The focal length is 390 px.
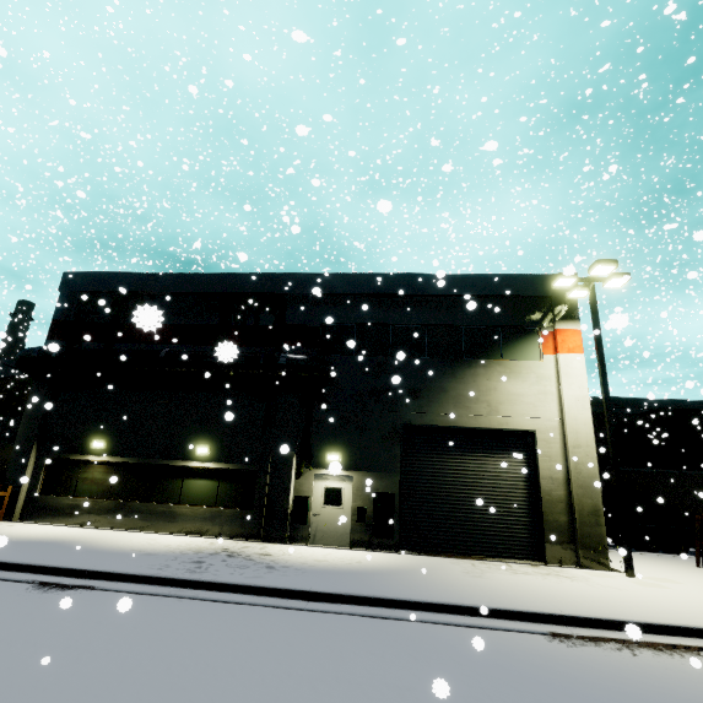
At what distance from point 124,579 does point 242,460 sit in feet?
23.0

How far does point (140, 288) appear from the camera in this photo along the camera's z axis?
707 inches

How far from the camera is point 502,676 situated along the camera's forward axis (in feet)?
17.8

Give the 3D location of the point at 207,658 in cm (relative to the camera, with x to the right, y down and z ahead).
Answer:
(-200, 429, 537)

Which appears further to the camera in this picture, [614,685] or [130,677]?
[614,685]

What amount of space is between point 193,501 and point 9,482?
774cm

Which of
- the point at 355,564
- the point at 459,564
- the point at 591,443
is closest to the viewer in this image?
the point at 355,564

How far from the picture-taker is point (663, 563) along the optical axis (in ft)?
47.3

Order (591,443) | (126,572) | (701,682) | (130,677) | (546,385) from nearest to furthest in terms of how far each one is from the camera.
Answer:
(130,677) < (701,682) < (126,572) < (591,443) < (546,385)

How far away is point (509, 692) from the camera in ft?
16.4

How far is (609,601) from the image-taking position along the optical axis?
8.70 m

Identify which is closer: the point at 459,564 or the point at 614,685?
the point at 614,685

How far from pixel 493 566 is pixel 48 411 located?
60.5 feet

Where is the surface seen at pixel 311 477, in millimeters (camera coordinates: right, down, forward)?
(-1545, 4846, 14913)

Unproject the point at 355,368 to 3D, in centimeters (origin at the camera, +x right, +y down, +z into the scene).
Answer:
(16, 72, 1615)

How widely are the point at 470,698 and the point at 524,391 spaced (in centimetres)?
1203

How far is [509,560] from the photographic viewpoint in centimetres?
1365

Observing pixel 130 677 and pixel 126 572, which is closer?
pixel 130 677

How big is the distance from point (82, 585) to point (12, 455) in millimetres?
11558

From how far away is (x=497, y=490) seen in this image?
572 inches

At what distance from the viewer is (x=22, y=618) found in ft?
20.6

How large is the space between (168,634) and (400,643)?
12.2ft

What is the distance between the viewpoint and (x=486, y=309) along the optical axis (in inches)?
649
